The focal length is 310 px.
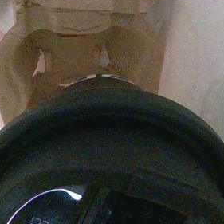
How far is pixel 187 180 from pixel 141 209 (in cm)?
1.3

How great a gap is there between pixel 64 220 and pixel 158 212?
0.023 metres

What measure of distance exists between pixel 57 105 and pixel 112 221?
31 mm

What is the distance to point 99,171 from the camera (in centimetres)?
6.6

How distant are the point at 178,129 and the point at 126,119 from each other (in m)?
0.014

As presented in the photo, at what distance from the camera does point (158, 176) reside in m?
0.068

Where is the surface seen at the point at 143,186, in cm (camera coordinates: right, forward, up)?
(0.7, 6.6, -1.6)

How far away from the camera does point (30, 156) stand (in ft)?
0.245

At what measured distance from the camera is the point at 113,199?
0.237 feet

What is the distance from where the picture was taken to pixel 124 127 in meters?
0.080

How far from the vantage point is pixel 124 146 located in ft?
0.239

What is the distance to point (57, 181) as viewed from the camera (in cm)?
6.7

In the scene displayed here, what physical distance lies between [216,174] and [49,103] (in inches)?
1.95

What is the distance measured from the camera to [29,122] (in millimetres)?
78

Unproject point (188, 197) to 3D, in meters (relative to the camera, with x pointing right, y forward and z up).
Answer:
(0.017, 0.068, -0.018)

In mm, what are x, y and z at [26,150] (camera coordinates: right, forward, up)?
(-22, 79, -10)

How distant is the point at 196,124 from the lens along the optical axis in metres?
0.082
